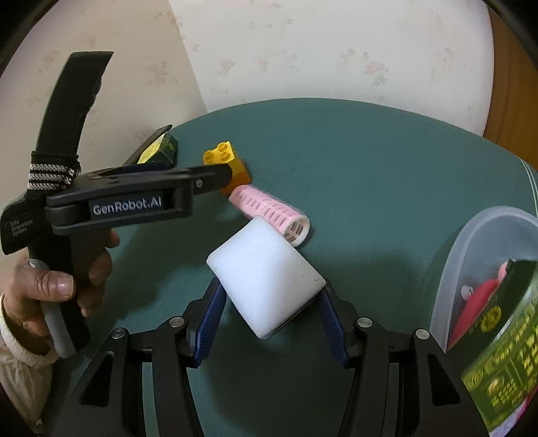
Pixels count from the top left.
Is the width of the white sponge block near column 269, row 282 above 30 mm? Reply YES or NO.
YES
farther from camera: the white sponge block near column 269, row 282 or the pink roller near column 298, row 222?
The pink roller
